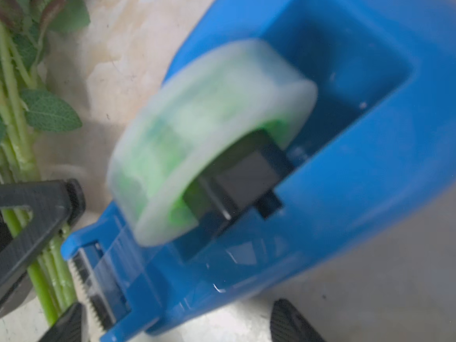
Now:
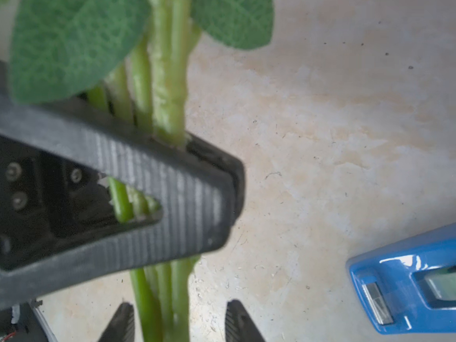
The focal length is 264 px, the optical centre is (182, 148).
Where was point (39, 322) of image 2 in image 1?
out of view
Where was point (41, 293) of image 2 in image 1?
moved
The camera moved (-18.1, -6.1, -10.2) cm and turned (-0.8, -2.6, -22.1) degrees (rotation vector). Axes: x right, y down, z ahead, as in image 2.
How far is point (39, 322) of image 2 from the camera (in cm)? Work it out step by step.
Match in image 1: out of view, so can't triangulate
Depth ≈ 41.7 cm
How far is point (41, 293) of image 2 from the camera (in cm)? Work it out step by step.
Match in image 1: it moved, so can't triangulate
Depth ≈ 6.6 cm
